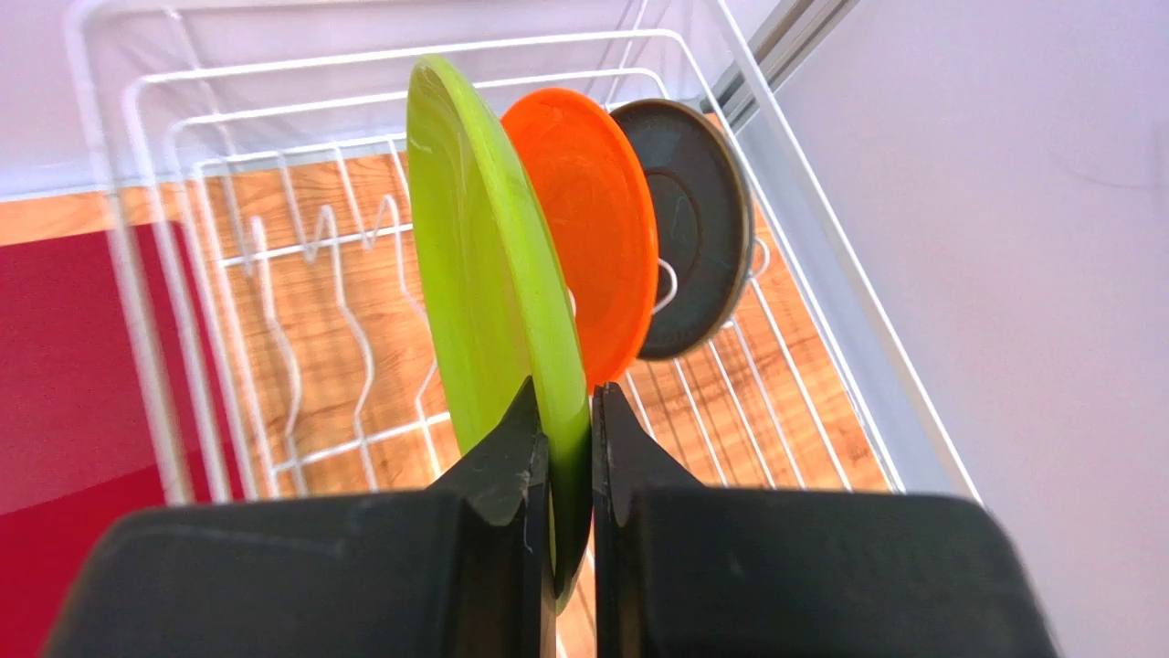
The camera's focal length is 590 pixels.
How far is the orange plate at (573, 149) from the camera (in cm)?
26.6
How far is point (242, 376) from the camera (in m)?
0.294
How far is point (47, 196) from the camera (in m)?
0.290
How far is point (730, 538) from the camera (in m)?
0.032
